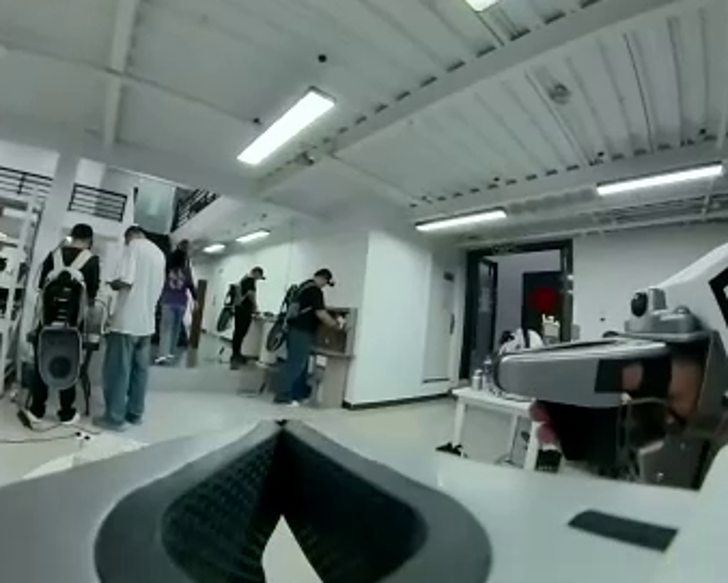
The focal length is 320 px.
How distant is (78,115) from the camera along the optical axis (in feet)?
7.429

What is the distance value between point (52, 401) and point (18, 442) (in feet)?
2.705

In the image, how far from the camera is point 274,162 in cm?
356.9

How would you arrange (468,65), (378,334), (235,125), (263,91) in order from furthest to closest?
(378,334) → (235,125) → (263,91) → (468,65)

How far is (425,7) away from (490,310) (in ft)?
18.416

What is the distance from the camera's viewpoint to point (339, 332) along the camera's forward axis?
4.442 m

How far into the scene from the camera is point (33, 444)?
1.340 metres

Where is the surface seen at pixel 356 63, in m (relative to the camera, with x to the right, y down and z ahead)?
(0.020, -1.615, 2.022)

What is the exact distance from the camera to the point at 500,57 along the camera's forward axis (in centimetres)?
180.5

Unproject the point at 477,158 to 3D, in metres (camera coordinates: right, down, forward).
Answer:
(1.244, -1.381, 3.332)

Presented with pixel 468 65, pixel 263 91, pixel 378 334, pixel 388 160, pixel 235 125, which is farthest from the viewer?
pixel 378 334

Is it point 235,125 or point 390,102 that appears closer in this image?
point 390,102

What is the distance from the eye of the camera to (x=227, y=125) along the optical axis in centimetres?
277.7

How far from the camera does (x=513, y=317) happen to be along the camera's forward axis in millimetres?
6662

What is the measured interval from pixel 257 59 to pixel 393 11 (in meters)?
1.021

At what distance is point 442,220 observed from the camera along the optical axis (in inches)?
161.22

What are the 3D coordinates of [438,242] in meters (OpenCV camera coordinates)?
(1.263, -0.819, 5.538)

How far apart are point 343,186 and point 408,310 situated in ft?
6.732

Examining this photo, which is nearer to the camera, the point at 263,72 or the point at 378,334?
the point at 263,72

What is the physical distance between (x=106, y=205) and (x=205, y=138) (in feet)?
17.181

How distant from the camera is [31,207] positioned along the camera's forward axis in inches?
74.88

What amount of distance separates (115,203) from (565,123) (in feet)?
27.656
